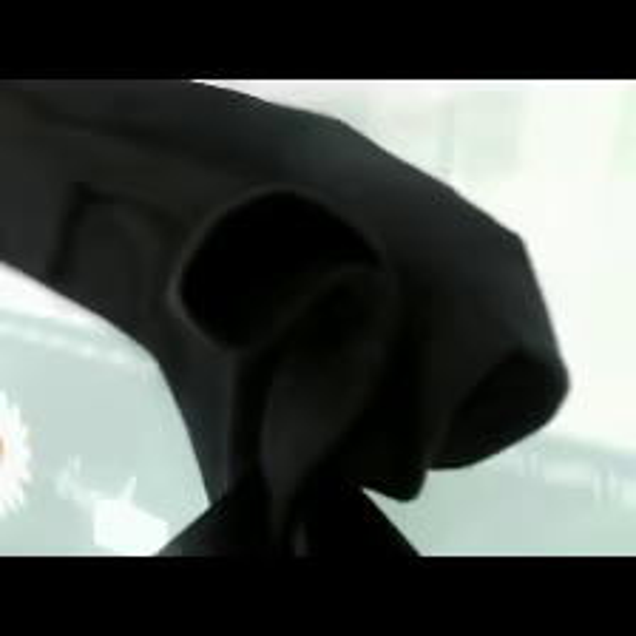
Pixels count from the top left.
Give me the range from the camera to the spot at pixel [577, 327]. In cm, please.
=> It's 31.3 cm away.
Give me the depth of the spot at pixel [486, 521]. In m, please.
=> 0.351 m, roughly.
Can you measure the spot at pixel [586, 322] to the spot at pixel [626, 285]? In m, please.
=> 0.024 m or so.
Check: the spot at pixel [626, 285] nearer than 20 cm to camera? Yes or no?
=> no
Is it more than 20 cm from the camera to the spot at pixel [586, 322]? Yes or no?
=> yes
